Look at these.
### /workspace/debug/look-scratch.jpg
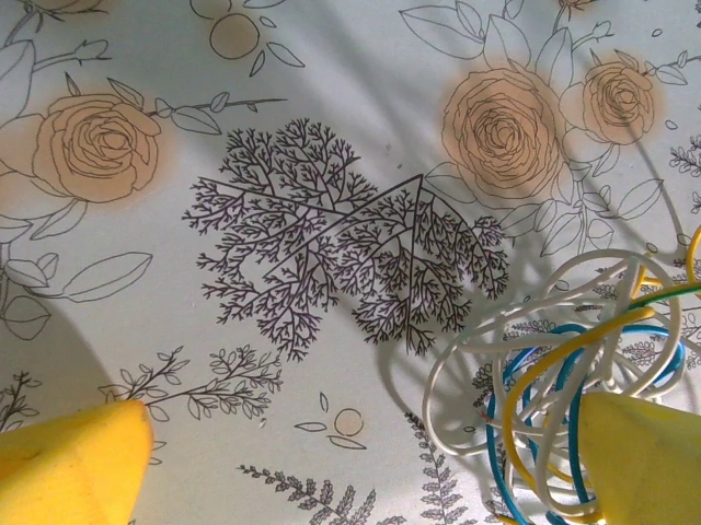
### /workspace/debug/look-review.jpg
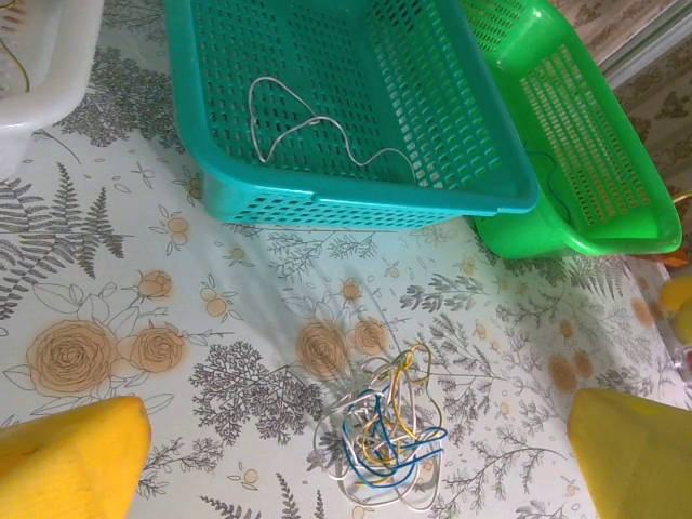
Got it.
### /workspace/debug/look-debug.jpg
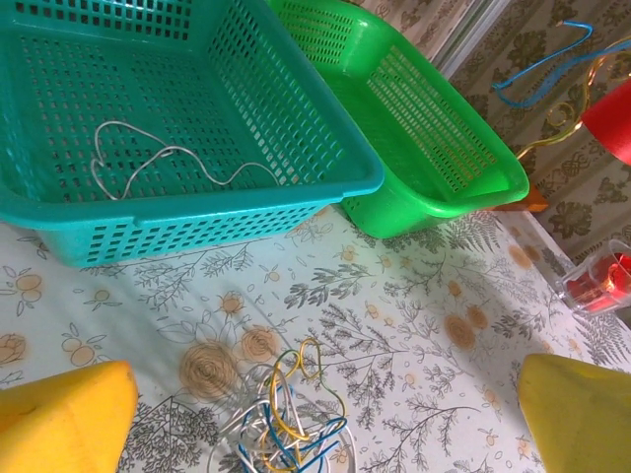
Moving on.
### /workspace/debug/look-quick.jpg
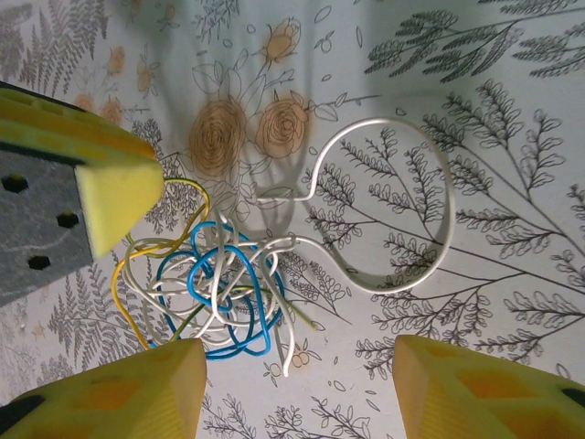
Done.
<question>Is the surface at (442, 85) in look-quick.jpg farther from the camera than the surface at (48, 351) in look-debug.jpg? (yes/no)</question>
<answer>no</answer>
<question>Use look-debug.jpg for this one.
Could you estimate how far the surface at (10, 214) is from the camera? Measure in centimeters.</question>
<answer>~16.0 centimetres</answer>
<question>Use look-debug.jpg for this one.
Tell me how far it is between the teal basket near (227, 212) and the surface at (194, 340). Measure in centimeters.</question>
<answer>~10.9 centimetres</answer>
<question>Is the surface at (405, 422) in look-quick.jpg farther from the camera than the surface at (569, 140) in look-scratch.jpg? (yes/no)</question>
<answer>no</answer>
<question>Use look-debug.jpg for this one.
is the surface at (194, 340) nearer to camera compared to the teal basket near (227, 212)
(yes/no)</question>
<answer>no</answer>
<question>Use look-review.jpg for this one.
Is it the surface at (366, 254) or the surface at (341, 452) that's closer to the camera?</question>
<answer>the surface at (341, 452)</answer>
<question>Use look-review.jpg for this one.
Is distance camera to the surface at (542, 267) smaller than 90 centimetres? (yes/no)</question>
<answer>yes</answer>
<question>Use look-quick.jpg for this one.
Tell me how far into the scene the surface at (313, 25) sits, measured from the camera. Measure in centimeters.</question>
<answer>~14.9 centimetres</answer>
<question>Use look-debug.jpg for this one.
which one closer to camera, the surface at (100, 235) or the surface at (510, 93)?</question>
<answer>the surface at (100, 235)</answer>
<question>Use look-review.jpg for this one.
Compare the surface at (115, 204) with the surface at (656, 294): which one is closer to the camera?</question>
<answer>the surface at (115, 204)</answer>
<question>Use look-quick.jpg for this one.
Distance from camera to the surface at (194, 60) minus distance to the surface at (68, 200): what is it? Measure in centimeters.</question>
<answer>~8.6 centimetres</answer>
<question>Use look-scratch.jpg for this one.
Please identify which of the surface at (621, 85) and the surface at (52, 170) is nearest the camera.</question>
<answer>the surface at (52, 170)</answer>
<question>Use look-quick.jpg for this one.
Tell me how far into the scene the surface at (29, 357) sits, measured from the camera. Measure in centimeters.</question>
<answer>~29.9 centimetres</answer>
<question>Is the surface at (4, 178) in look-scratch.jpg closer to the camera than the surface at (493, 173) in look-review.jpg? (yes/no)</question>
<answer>yes</answer>
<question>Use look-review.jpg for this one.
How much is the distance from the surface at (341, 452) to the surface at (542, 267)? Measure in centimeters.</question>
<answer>~31.8 centimetres</answer>
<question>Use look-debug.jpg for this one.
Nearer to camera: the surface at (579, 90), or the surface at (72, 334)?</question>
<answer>the surface at (72, 334)</answer>
